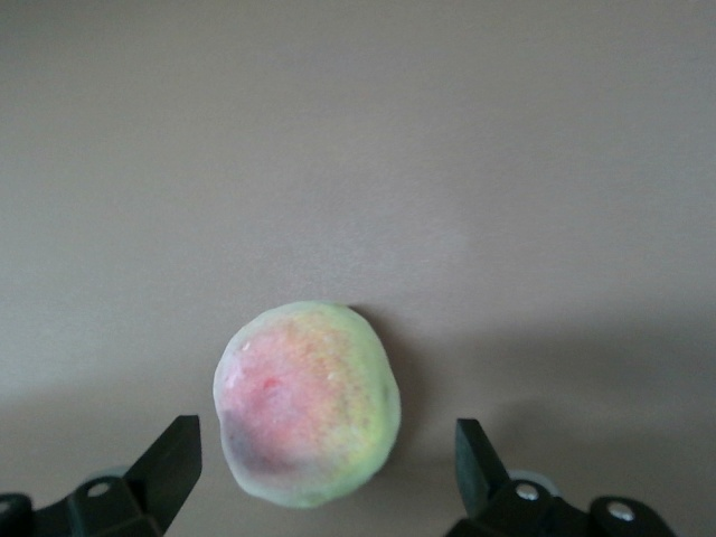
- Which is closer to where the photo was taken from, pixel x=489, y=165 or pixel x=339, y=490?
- pixel x=339, y=490
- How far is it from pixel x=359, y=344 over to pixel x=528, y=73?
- about 14.9 centimetres
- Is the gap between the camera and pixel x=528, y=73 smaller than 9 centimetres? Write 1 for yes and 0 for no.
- 0
